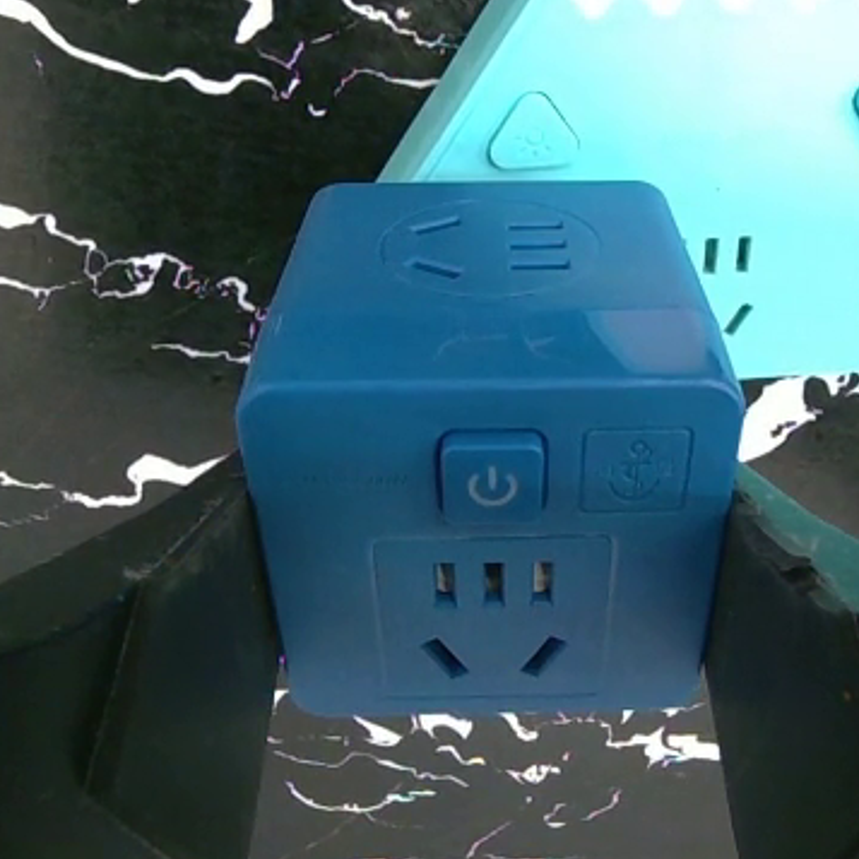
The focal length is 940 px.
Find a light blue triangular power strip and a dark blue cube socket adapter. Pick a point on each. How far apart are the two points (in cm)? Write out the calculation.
Light blue triangular power strip: pixel (718, 30), depth ≈ 15.8 cm
Dark blue cube socket adapter: pixel (489, 415), depth ≈ 10.6 cm
Offset in the image plane ≈ 7.2 cm
Depth offset = 15.8 − 10.6 = 5.2 cm
Straight-line distance = √(offset in the image plane² + depth offset²) = √(7.2² + 5.2²) = 8.9 cm
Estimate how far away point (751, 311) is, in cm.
18.5
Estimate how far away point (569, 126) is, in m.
0.164
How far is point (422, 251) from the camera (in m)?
0.131
